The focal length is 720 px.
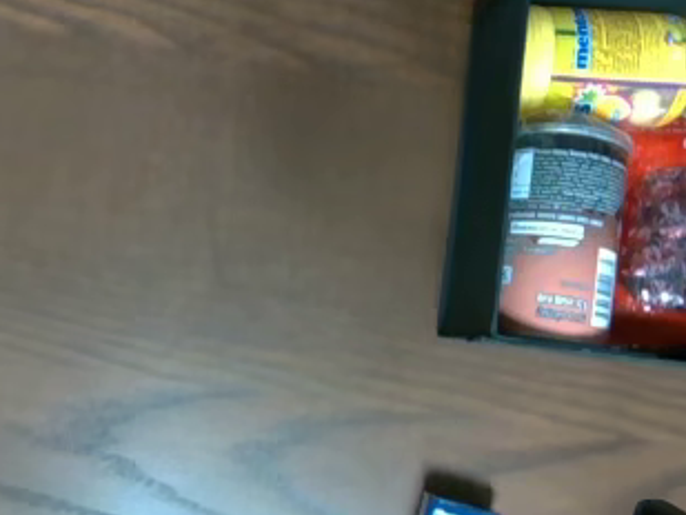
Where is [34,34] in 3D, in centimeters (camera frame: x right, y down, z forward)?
(-17.1, -12.4, 38.9)

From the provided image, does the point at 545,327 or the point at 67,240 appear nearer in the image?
the point at 545,327

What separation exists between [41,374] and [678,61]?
356mm

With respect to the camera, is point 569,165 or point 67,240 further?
point 67,240

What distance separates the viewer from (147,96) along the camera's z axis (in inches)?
15.46

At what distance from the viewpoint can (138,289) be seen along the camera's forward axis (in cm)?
38.3

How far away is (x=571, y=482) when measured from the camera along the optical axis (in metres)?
0.400

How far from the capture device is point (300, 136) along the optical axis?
40.0 cm

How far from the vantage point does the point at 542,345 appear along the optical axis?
12.62 inches

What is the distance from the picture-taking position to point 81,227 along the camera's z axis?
382 mm

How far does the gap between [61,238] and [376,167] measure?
6.95 inches

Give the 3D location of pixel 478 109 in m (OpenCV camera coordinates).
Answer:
(0.070, -0.077, 0.390)

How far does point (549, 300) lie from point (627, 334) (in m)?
0.073

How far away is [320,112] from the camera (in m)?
0.403

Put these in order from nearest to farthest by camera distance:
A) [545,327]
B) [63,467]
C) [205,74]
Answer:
[545,327]
[63,467]
[205,74]

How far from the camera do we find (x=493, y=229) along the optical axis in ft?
1.112

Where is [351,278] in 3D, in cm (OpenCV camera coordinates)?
(0.4, 1.2, 39.6)

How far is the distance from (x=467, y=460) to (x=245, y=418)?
123mm

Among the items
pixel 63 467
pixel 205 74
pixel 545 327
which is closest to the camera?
pixel 545 327

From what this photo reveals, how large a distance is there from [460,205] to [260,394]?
14.9cm

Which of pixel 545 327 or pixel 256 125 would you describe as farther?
pixel 256 125

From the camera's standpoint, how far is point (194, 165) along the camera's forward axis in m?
0.392

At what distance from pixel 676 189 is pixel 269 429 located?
0.244m
